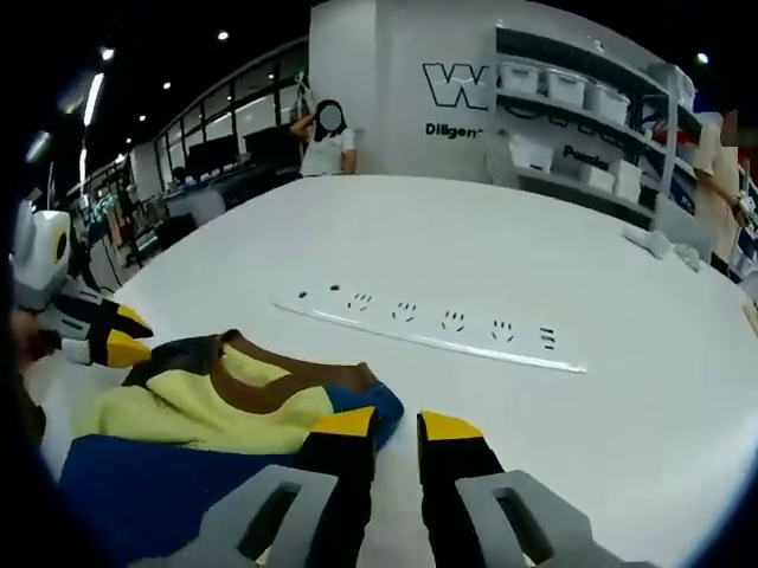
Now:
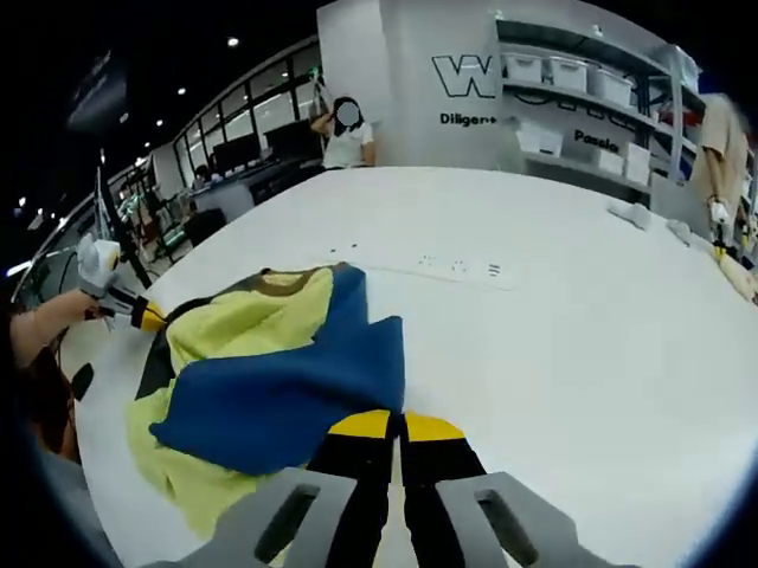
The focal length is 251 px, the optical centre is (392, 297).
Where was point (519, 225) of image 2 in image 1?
[551, 259]
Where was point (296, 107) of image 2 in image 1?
[278, 111]
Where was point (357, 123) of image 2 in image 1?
[338, 128]
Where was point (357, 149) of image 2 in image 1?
[337, 157]
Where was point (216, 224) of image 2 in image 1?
[184, 230]
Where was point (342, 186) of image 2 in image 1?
[322, 195]
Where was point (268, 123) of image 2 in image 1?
[248, 126]
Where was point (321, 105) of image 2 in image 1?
[303, 109]
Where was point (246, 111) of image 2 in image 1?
[229, 113]
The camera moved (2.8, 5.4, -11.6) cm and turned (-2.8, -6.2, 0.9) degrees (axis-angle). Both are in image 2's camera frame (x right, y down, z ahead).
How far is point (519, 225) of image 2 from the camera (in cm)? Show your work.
Match in image 1: (551, 259)
Lens distortion: too large to triangulate
Estimated depth ~ 37.7 cm
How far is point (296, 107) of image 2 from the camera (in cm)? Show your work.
Match in image 1: (278, 111)
Lens distortion: too large to triangulate
Estimated depth ~ 257.9 cm
